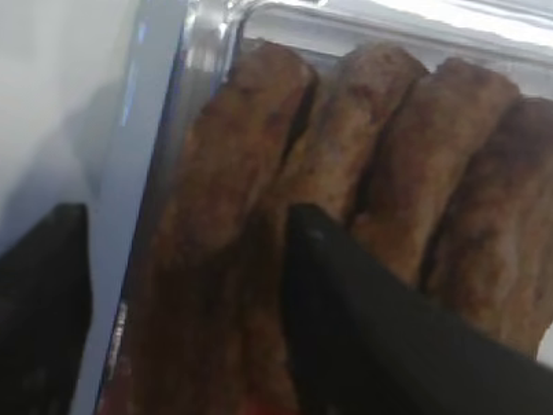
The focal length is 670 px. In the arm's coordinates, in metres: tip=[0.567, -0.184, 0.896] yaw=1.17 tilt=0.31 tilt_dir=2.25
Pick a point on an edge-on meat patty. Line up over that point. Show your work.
Edge-on meat patty: pixel (452, 110)
Going straight down, the gripper lands at: (189, 254)
Error right in the image: about 0.059 m
Error up in the image: about 0.025 m
Image right, in the arm's axes = (cos(yaw), sin(yaw)) = (cos(1.17), sin(1.17)) = (0.390, 0.921)
Image up, in the arm's axes = (-sin(yaw), cos(yaw)) = (-0.921, 0.390)
Move = error right * image right + error up * image up = 0.059 * (0.390, 0.921) + 0.025 * (-0.921, 0.390) = (0.000, 0.064) m
New position = tip + move = (0.567, -0.184) + (0.000, 0.064) = (0.567, -0.120) m
Distance to move = sqrt(0.000^2 + 0.064^2) = 0.064 m
Lined up before moving (within 0.02 m)? 0.064 >= 0.02, so no
